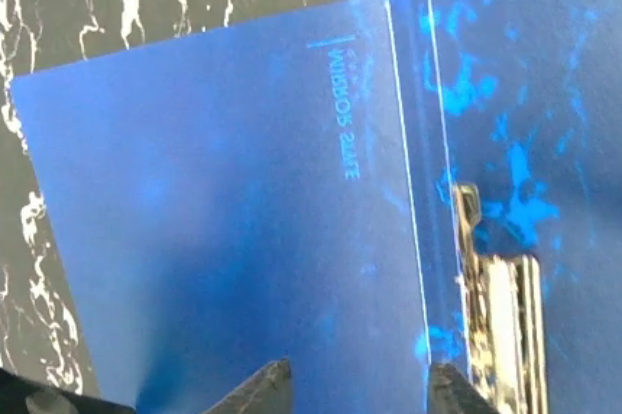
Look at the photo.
Relative to my fingers, the metal clip located at column 502, row 309 is on my right.
Centering the tool tip on the glossy blue plastic folder calls for a sideways translation of 55 mm to the left.
In the pointing direction, the distance still to close between the jaws and the metal clip located at column 502, row 309 is 76 mm.
